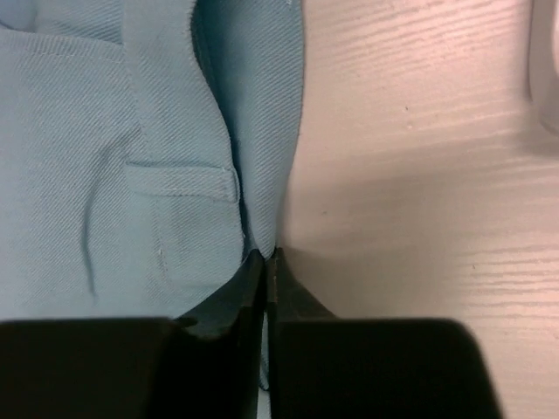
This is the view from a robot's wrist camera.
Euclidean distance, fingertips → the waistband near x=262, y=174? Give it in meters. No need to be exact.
Distance is 0.04 m.
